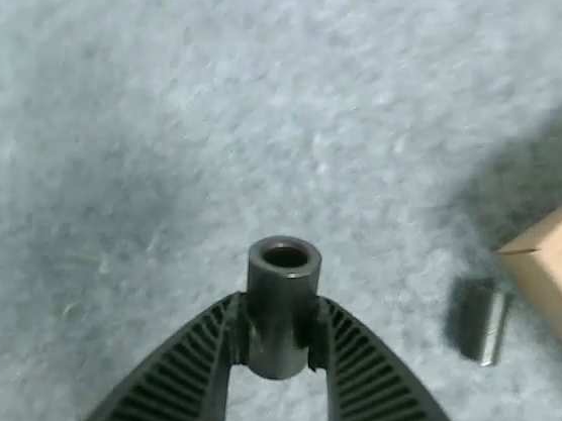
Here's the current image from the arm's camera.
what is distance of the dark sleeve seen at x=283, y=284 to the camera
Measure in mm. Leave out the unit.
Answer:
109
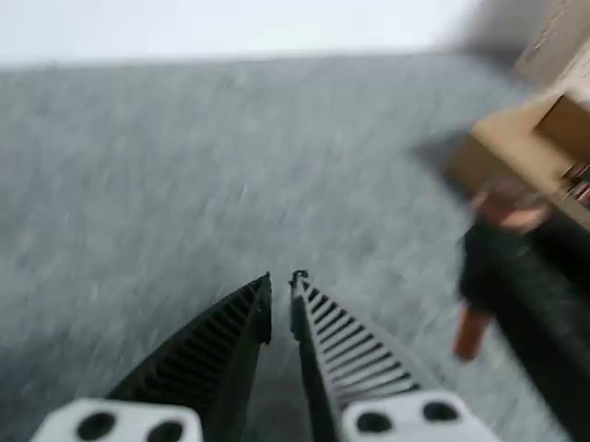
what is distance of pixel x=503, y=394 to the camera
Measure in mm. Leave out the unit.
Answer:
245
